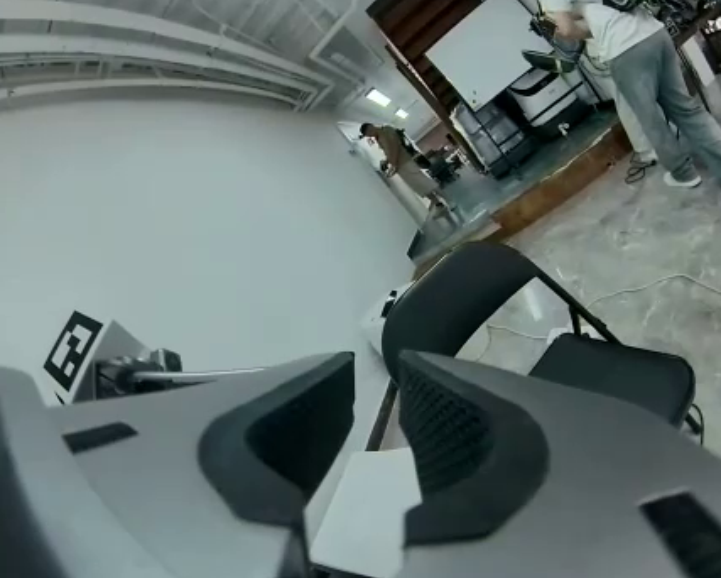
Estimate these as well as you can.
| point (186, 34)-point (537, 103) closer to camera | Point (186, 34). |
| camera-to-point (162, 58) distance | 3.1 feet. |
| depth reading for point (573, 68) | 3.1 feet. |
| 3D distance between point (162, 58) and point (537, 103) | 11.6 feet. |
| farther of point (402, 164) and point (367, 343) | Point (402, 164). |
| point (314, 306) camera depth | 5.1 feet. |
| 3D dist point (573, 68) to point (402, 164) | 8.3 feet. |
